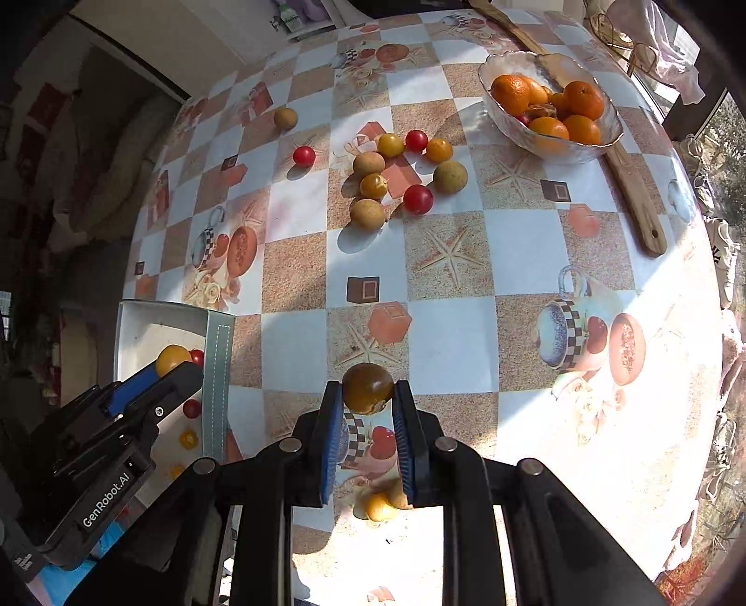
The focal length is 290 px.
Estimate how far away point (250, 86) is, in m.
0.31
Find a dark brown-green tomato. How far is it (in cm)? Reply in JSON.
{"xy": [368, 388], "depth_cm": 11.4}
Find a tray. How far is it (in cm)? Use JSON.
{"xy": [216, 354], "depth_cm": 22.8}
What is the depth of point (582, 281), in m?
0.16
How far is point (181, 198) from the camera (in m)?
0.31
